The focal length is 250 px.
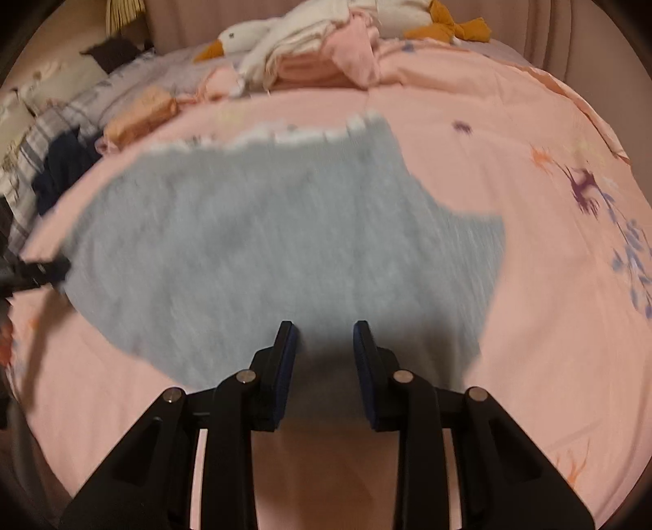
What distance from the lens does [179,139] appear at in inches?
13.01

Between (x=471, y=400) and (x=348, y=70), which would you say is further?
(x=348, y=70)

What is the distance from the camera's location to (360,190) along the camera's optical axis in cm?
18.6

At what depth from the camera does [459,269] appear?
0.132 m

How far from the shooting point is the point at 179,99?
41.1cm

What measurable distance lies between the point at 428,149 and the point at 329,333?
214 mm

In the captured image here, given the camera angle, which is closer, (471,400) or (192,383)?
(471,400)

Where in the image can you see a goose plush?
[261, 36]

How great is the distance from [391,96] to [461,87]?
151 millimetres

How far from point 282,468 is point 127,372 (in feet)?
0.438

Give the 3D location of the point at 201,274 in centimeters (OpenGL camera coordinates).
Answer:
(-8.7, -0.5, -15.7)

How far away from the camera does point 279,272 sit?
0.508 feet

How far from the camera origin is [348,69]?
0.299 metres

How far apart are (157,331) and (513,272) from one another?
249mm

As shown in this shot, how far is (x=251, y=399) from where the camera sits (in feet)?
0.220

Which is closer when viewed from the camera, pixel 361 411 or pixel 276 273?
pixel 361 411

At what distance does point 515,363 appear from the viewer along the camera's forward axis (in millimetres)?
110

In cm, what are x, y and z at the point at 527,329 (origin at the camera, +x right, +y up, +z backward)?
(12.9, -4.0, -11.9)
